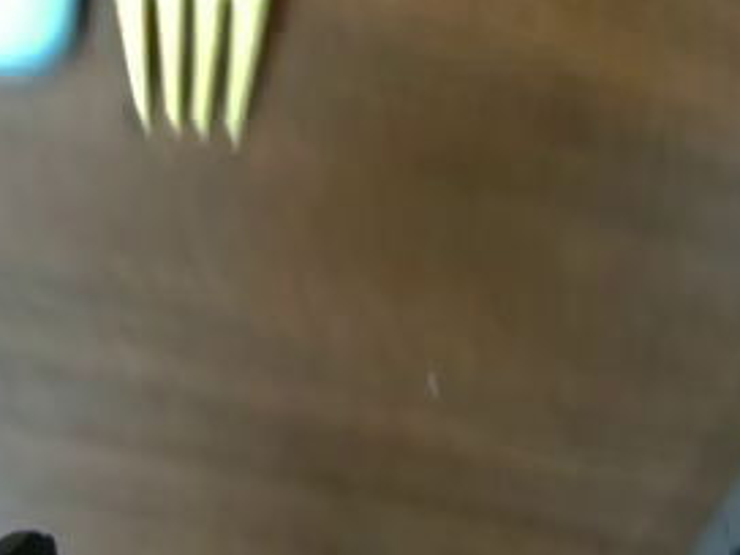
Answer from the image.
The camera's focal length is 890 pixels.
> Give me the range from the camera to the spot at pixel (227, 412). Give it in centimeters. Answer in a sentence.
The distance from the camera to the spot at pixel (227, 412) is 16.6 cm.
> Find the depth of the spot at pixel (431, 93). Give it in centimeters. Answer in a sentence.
The photo places the spot at pixel (431, 93) at a depth of 15.6 cm.
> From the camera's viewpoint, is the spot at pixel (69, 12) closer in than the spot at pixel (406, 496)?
yes
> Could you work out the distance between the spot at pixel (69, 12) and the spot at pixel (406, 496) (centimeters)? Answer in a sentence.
A straight line from the spot at pixel (69, 12) to the spot at pixel (406, 496) would be 10.6 cm long.
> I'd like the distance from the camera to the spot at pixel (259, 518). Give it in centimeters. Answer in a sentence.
The scene depth at the spot at pixel (259, 518) is 17.0 cm.
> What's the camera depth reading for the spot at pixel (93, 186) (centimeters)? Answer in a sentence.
The spot at pixel (93, 186) appears at a camera distance of 15.5 cm.
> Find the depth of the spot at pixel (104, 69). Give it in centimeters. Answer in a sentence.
The scene depth at the spot at pixel (104, 69) is 15.1 cm.
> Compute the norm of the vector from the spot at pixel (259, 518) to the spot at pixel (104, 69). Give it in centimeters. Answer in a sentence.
The vector from the spot at pixel (259, 518) to the spot at pixel (104, 69) has a length of 8.6 cm.
